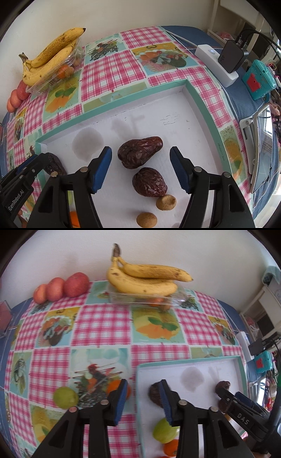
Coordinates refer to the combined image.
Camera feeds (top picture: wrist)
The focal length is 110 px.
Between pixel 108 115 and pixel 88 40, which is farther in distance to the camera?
pixel 88 40

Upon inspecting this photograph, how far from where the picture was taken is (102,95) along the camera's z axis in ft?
0.549

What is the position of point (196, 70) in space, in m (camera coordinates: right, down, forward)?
(0.106, -0.094, 0.168)

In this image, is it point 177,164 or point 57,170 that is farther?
point 57,170

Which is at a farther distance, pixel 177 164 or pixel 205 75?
pixel 205 75

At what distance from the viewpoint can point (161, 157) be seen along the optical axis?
13.1 centimetres

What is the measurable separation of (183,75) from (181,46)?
128 millimetres

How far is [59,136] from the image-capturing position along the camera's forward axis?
0.490 feet

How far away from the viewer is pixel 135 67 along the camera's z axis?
0.180 meters

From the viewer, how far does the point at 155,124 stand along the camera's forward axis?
0.146m

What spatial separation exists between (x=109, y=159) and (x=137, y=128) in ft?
0.191

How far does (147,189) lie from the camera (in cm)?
9.6

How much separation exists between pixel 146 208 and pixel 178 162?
0.286ft

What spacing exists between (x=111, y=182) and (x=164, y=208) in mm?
78

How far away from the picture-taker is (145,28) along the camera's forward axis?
25.0 cm

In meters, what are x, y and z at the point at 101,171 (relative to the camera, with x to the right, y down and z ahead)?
(-0.033, 0.043, 0.080)

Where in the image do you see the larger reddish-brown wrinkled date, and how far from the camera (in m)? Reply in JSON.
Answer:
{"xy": [138, 151], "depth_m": 0.111}

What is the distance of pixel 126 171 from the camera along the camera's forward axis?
5.09 inches
